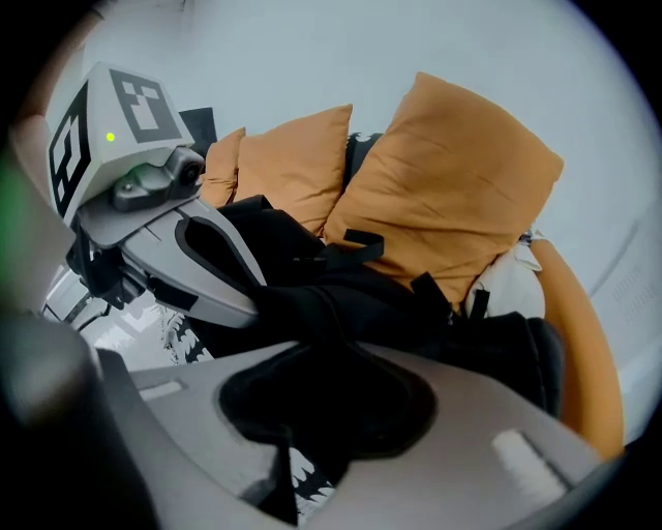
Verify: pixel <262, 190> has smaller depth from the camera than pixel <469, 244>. No.
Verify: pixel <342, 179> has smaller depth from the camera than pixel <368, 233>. No.
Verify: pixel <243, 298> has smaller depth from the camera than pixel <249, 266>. Yes.
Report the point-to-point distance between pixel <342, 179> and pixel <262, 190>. 0.260m.
